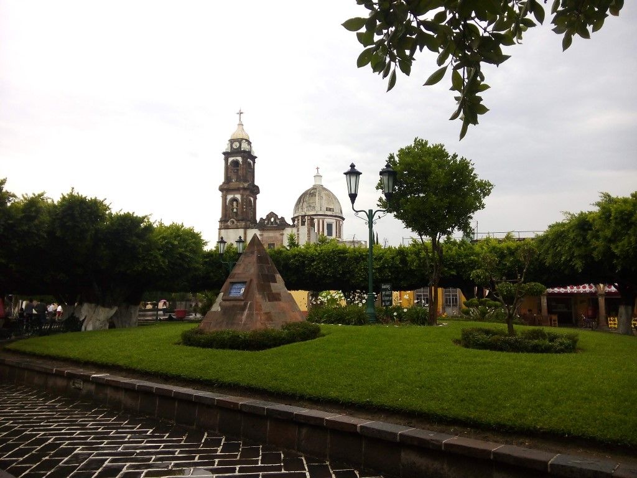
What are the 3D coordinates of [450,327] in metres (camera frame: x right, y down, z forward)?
(3.73, 2.50, 13.64)

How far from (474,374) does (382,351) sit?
7.90 ft

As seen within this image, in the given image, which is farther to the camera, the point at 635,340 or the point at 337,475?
the point at 635,340

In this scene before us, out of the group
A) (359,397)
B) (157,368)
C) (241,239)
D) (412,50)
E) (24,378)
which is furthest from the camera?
(241,239)

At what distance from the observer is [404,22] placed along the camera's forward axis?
3.37 meters

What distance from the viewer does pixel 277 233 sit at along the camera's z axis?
55.3m

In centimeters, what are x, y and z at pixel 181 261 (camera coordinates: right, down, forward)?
(-677, 112, 2373)

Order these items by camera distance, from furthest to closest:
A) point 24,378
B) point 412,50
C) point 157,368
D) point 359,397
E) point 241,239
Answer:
point 241,239 → point 24,378 → point 157,368 → point 359,397 → point 412,50

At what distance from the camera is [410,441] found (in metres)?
5.25

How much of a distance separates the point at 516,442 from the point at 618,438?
0.96 metres

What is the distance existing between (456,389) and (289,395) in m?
2.45

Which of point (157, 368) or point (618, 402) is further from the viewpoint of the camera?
point (157, 368)

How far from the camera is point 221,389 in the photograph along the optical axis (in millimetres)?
8156

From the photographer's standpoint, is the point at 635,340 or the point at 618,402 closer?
the point at 618,402

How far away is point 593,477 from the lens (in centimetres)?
415

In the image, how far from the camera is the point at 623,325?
20.4m

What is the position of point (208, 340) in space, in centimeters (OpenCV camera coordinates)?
(-263, 242, 1145)

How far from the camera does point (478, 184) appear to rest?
1662cm

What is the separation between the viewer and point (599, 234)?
18.3 m

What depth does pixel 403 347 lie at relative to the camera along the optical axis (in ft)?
31.7

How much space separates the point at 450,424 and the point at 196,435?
144 inches

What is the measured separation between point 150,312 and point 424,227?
3599 centimetres

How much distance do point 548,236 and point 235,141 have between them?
37572mm
